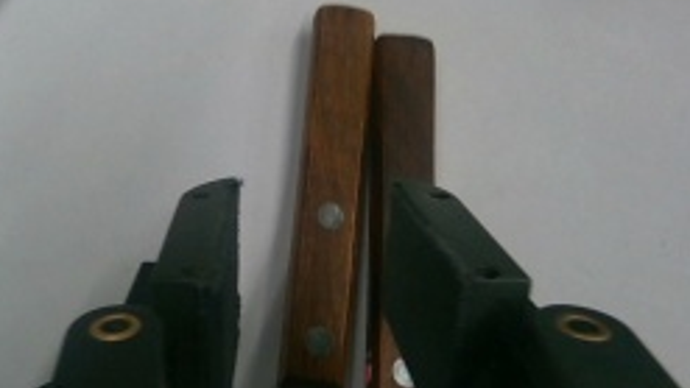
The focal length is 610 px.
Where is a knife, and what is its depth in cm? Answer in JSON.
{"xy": [322, 269], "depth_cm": 12.9}
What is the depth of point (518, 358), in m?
0.072
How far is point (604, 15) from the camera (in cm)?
18.4
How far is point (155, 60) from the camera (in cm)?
16.2
